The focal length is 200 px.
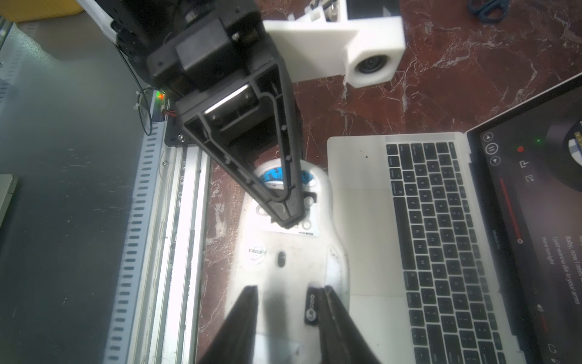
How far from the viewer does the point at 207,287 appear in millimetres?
304

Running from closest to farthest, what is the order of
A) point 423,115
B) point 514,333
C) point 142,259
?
1. point 514,333
2. point 142,259
3. point 423,115

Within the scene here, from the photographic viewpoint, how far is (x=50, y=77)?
453mm

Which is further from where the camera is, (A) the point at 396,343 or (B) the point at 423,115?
(B) the point at 423,115

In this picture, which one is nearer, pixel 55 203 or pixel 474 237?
pixel 474 237

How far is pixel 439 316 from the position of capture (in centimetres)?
25.8

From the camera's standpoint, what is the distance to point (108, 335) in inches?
11.66

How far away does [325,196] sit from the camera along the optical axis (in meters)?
0.115

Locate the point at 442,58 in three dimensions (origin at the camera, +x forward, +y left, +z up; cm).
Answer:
(37.2, -28.6, 20.5)

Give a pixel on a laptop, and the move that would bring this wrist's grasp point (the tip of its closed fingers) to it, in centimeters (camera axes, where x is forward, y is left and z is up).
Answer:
[362,163], offset (22.9, -12.1, 7.3)

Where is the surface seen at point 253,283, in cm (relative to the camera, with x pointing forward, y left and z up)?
(10.9, 1.7, -5.2)

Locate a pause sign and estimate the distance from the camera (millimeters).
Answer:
[492,148], 282 millimeters

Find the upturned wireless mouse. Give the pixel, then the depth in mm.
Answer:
(283, 271), 107 mm

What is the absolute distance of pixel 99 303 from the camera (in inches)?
12.19

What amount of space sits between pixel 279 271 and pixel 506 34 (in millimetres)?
566

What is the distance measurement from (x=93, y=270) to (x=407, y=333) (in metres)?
0.466

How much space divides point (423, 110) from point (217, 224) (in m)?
0.388

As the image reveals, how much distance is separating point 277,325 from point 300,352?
0.015m

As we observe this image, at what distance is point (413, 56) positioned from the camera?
0.380m

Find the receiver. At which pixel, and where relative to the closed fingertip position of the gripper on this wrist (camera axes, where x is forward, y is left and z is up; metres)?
[311,310], offset (0.004, -0.012, -0.008)

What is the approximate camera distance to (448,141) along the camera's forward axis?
31.9cm
